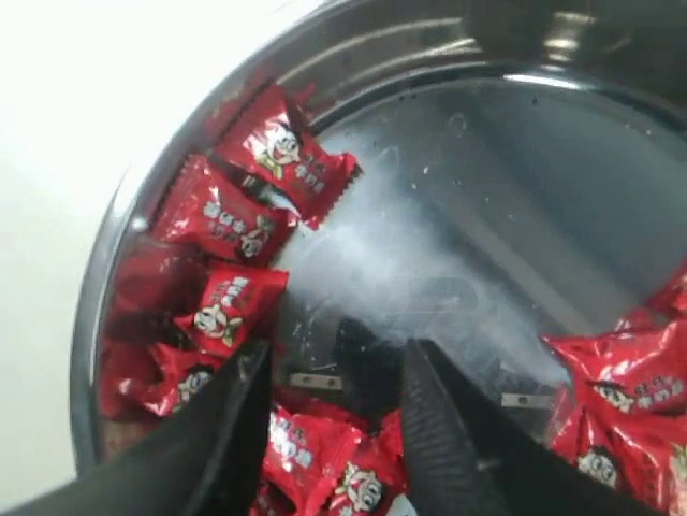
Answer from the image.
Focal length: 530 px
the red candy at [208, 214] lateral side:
Left
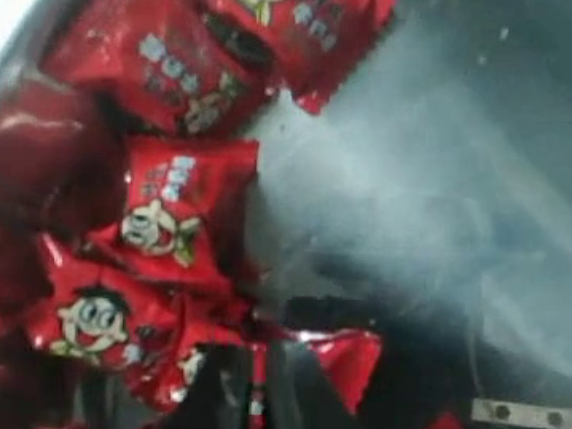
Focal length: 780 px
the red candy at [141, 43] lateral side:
Left
